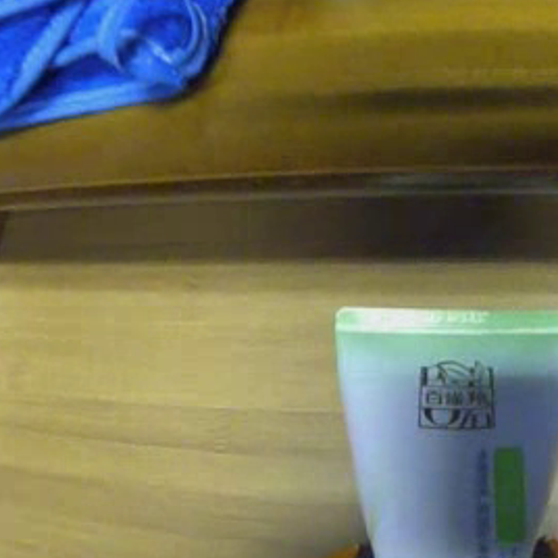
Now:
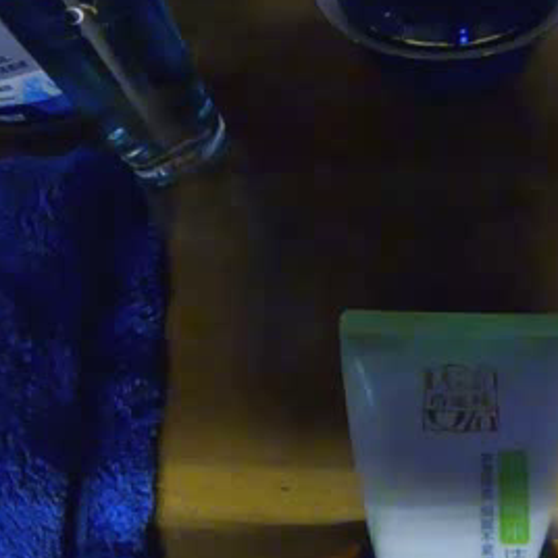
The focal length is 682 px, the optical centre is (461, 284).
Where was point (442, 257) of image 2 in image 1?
out of view
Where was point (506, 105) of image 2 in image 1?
out of view
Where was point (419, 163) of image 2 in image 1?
out of view
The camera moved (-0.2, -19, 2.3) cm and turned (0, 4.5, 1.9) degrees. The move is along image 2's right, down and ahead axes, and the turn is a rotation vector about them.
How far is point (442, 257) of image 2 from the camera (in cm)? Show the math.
In image 1: out of view, so can't triangulate
Estimated depth ≈ 19.9 cm
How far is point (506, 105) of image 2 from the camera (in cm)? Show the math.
In image 1: out of view, so can't triangulate
Estimated depth ≈ 22.3 cm
